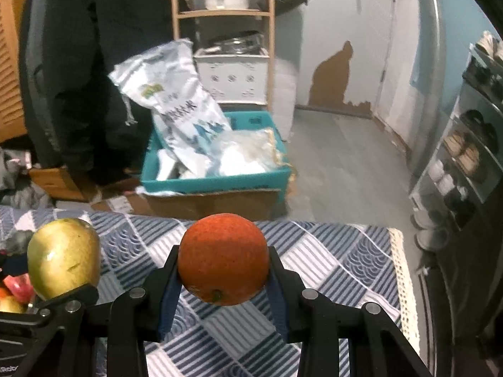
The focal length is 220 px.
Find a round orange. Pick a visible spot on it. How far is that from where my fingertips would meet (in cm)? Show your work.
Where the fingertips would meet: pixel (224, 257), depth ≈ 12.9 cm
Round orange: pixel (223, 259), depth ≈ 8.8 cm
Ahead = object depth - fingertip depth = 8.8 - 12.9 = -4.1 cm
Right of the fingertips ≈ -0.1 cm
Down from the fingertips ≈ -1.1 cm
Straight-line distance = √(ahead² + right² + down²) = √((-4.1)² + (-0.1)² + (-1.1)²) = 4.2 cm
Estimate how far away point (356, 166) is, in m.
1.034
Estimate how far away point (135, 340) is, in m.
0.050
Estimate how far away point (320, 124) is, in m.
1.325
